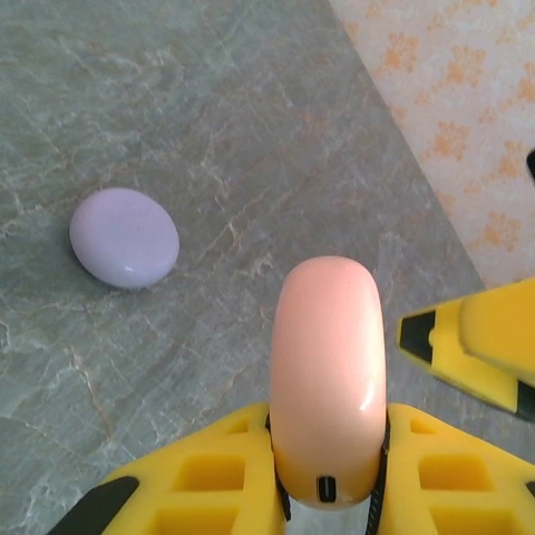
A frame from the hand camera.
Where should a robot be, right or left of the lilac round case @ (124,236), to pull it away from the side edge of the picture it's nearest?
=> right
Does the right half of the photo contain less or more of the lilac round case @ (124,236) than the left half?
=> less
